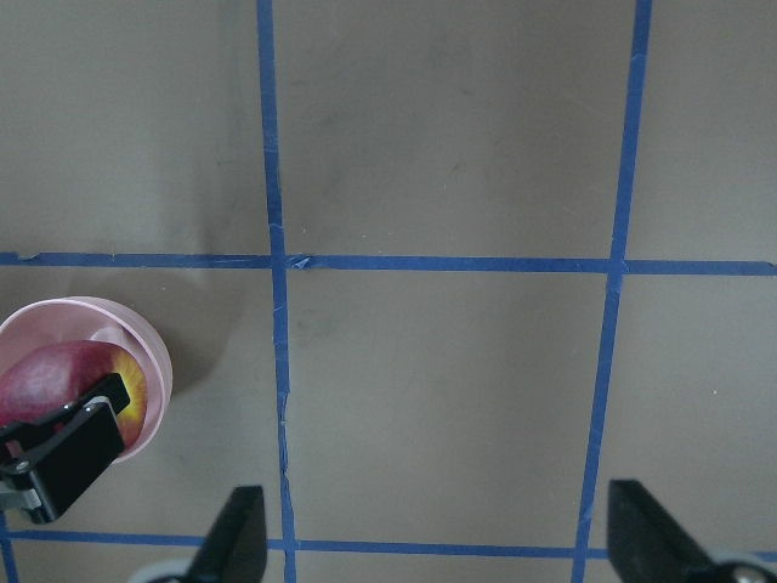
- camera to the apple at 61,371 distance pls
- 33.8cm.
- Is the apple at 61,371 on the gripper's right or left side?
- Left.
